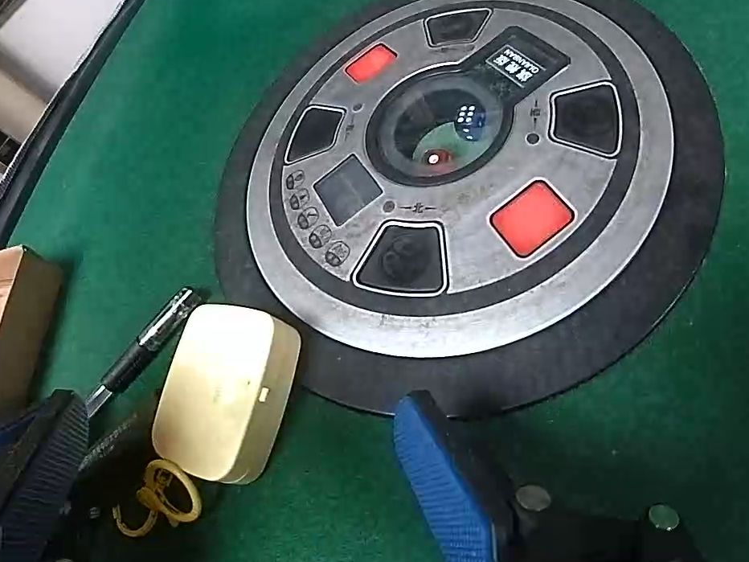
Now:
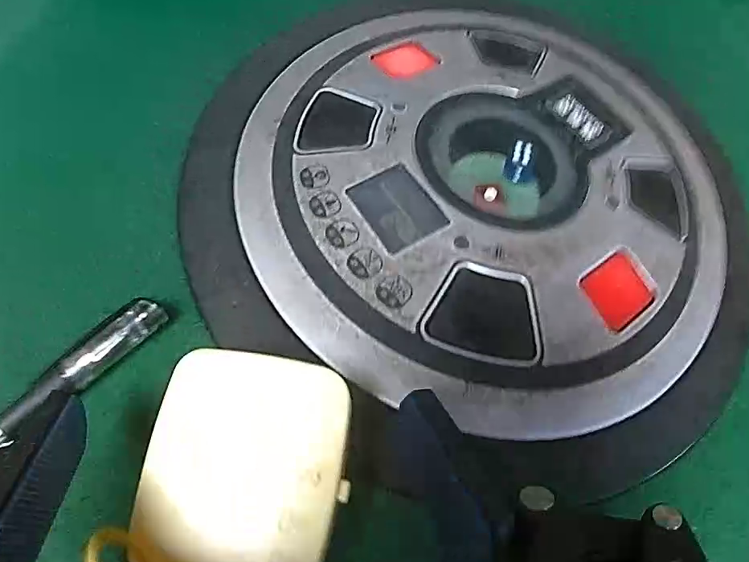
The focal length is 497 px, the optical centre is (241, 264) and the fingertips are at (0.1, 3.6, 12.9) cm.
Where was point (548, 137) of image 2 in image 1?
[481, 92]
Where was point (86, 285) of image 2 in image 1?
[160, 287]
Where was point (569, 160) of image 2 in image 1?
[498, 108]
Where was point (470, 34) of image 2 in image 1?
[426, 20]
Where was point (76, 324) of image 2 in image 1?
[152, 312]
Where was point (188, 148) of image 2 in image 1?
[222, 176]
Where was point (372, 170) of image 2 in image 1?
[332, 164]
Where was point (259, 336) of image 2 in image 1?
[255, 300]
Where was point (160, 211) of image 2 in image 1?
[204, 227]
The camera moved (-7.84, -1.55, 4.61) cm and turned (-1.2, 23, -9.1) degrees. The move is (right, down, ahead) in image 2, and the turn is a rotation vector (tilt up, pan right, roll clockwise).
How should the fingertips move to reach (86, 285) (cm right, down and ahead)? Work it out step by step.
Same point in image 1: (160, 287)
Lens distortion: small
Corrected for the turn = (160, 287) rotated by (1.2, -23, 9.1) degrees = (-74, 246)
Shift in x = -74 − 86 = -160 px
Pixels from centre = -74 − 241 = -315 px
Depth = (focal length × move right − pixels from centre × move ahead) / shift = (497 × (-7.84) − (-315) × 4.61) / (-160) = (-3896.48 − (-1452.15)) / (-160) = -2444.33 / (-160) = 15.3 cm
Right of the camera ≈ -5.0 cm
Down from the camera ≈ 0.7 cm
Offset = (right, down, depth) − fingertips = (-5.0, 0.7, 15.3) − (0.1, 3.6, 12.9) = (-5.1, -2.9, 2.4) cm
Would the fingertips close on that exact spot? no
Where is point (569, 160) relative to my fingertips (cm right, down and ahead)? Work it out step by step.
Same point in image 1: (498, 108)
Lens distortion: too large to triangulate
Depth ≈ 14.0 cm
Right of the camera ≈ 11.2 cm
Down from the camera ≈ -3.6 cm
Offset = (right, down, depth) − fingertips = (11.2, -3.6, 14.0) − (0.1, 3.6, 12.9) = (11.1, -7.2, 1.1) cm
Would the fingertips close on that exact spot? no
